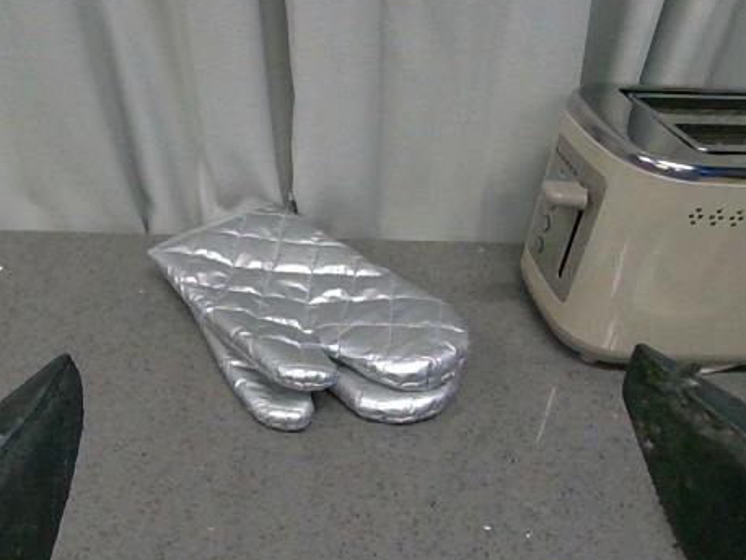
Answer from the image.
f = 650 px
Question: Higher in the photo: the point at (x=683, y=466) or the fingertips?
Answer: the fingertips

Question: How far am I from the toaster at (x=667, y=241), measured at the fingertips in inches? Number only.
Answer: 16.8

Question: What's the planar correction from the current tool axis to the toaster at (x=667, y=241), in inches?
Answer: 10.0 right / 5.9 down

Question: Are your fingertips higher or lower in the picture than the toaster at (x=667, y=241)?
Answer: lower

